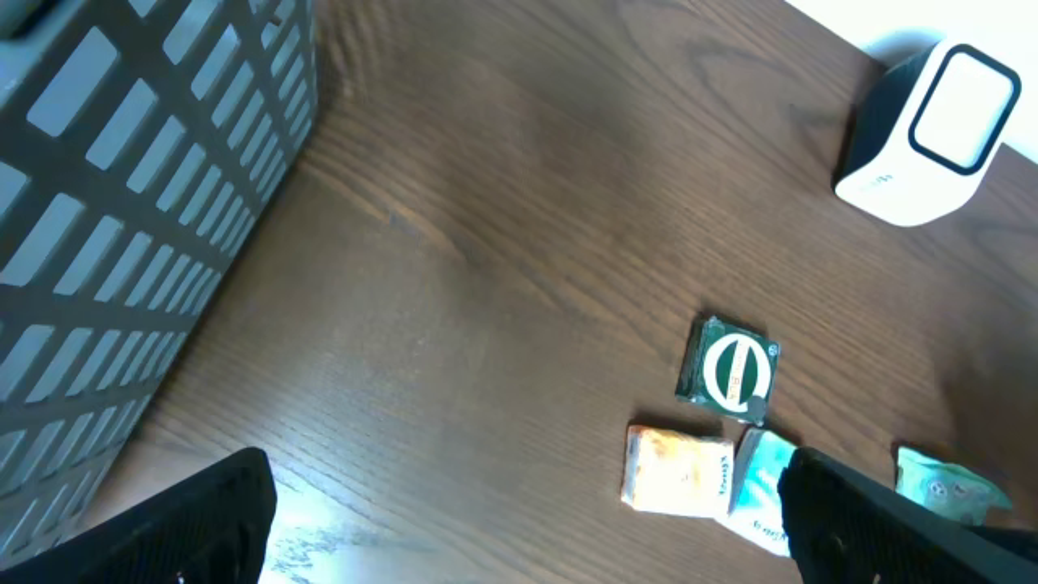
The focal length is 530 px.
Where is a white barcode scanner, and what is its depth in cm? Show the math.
Position in the image: (935, 111)
Edges: (865, 100), (988, 165)
Apparent span = √((988 − 865)² + (165 − 100)²) = 139 px
True span ≈ 10.6 cm
Depth = focal length × true span ÷ apparent span = 530 × 10.6 ÷ 139 = 40.4 cm
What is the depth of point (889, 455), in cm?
42.9
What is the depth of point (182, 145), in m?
0.20
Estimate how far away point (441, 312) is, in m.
0.36
